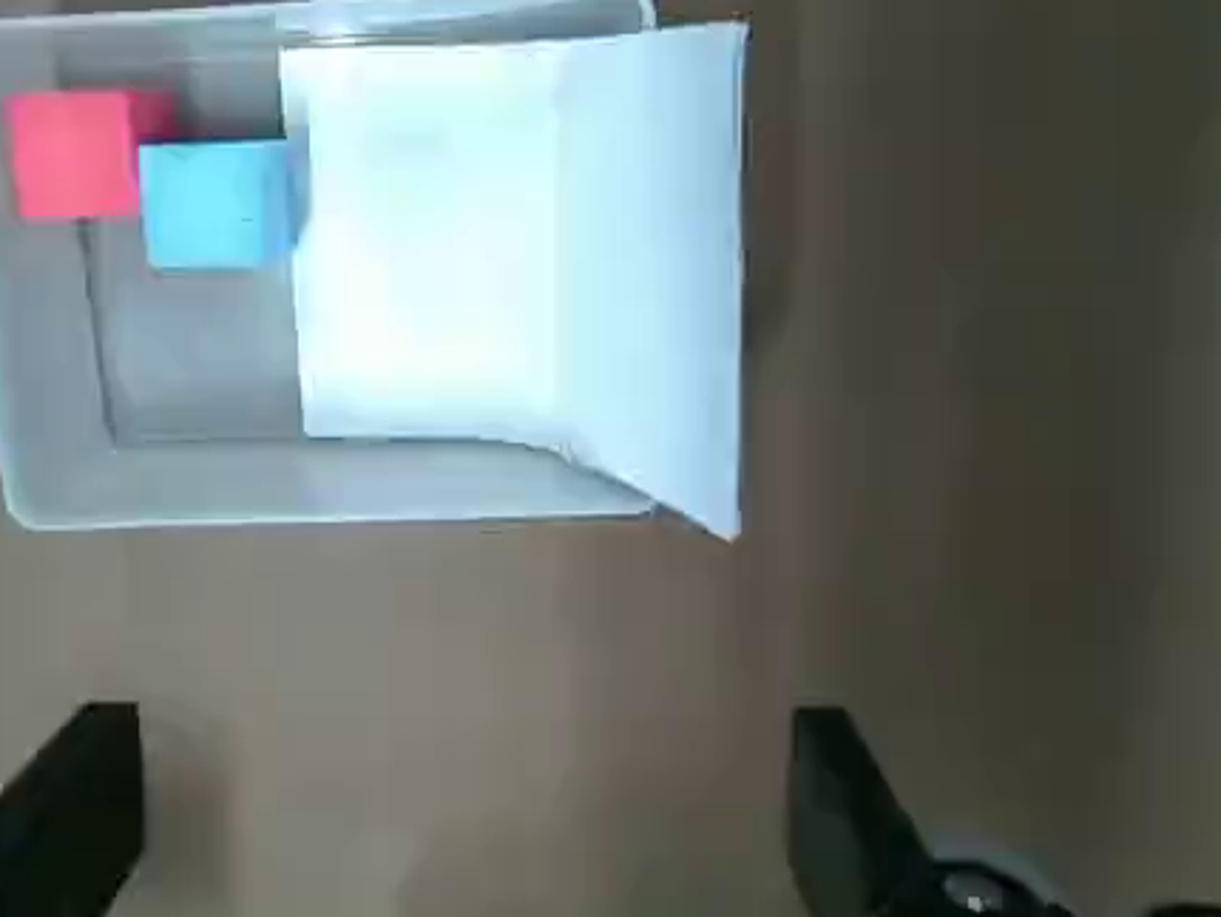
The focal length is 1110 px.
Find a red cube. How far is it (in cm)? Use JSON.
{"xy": [75, 140], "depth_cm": 53.1}
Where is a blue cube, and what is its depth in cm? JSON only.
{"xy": [220, 208], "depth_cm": 53.7}
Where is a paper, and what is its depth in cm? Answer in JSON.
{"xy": [515, 265], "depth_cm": 59.9}
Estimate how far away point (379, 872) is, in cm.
69.2
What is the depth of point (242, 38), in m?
0.561
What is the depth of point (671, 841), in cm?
67.8
